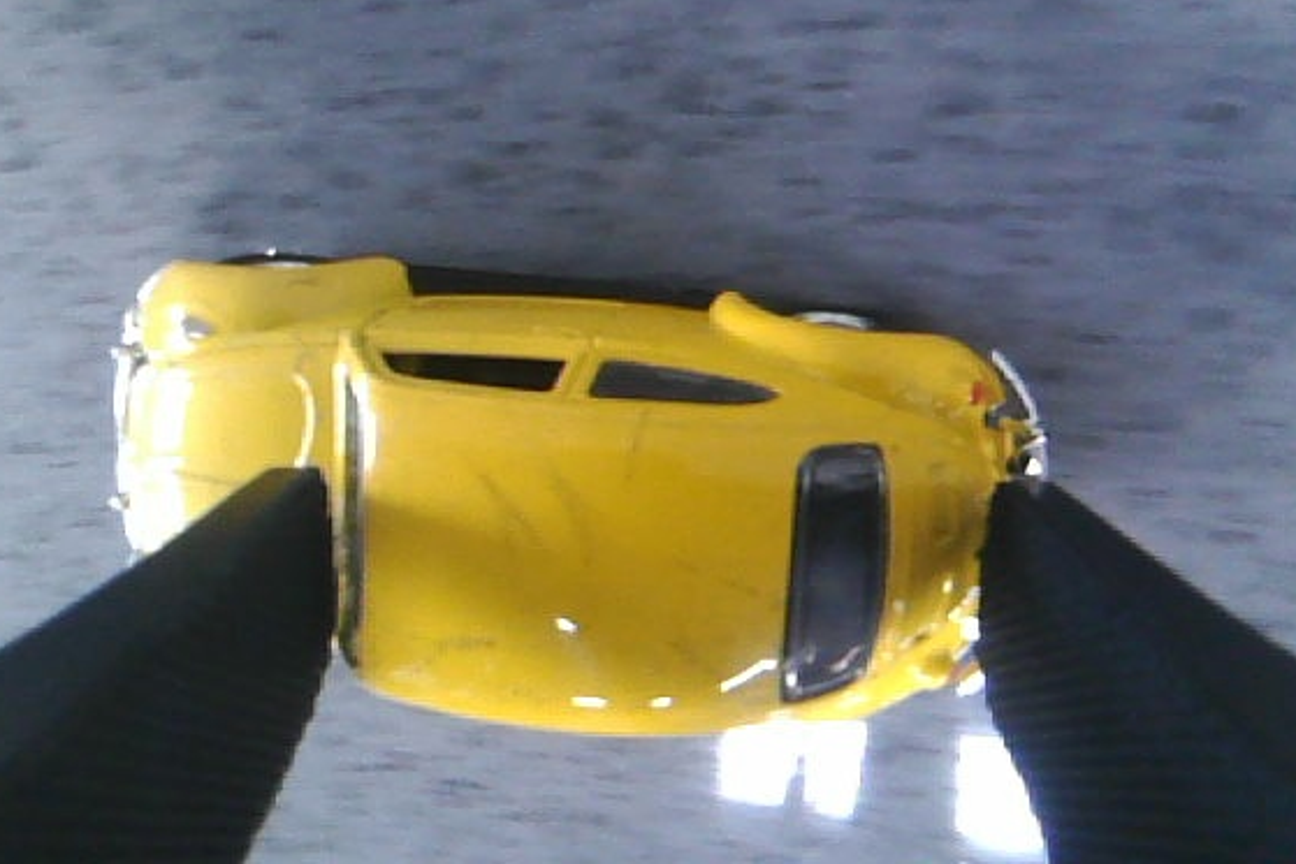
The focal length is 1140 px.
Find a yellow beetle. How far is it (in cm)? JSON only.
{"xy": [629, 510], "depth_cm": 10.8}
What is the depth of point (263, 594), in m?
0.097
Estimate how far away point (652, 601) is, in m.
0.107
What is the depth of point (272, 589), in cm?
9.8
